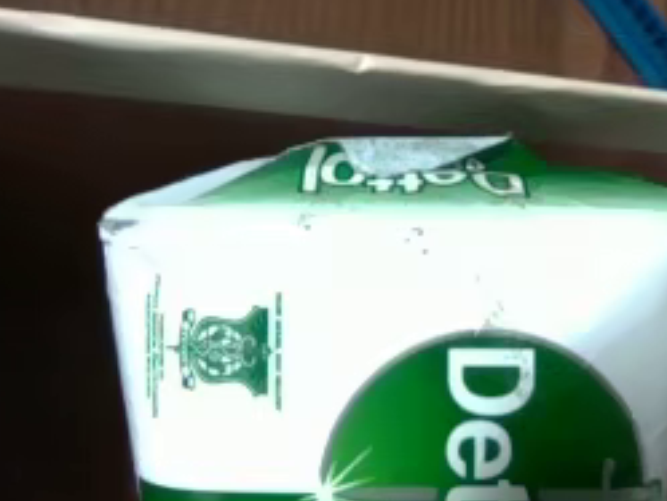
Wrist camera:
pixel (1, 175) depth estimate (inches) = 4.1
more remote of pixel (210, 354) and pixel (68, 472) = pixel (68, 472)
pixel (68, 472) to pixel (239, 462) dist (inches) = 3.6
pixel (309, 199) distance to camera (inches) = 2.8
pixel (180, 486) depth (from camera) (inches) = 2.8
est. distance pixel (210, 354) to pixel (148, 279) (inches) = 0.3
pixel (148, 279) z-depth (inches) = 2.8
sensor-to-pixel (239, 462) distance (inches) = 2.8
